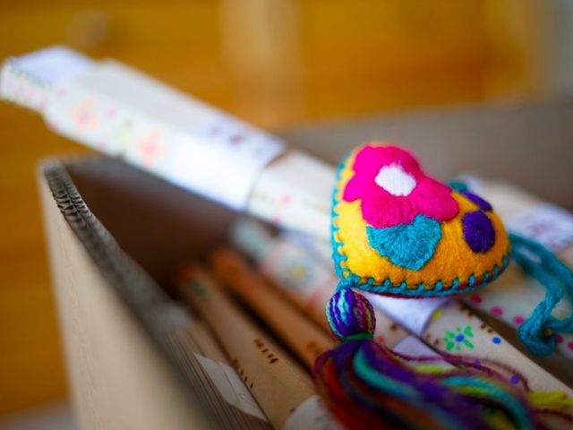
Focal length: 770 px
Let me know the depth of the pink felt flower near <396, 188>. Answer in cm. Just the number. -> 30.2
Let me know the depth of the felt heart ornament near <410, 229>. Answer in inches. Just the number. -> 11.4
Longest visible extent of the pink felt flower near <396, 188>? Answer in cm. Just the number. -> 4.4
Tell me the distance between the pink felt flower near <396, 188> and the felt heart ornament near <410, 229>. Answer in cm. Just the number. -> 2.0
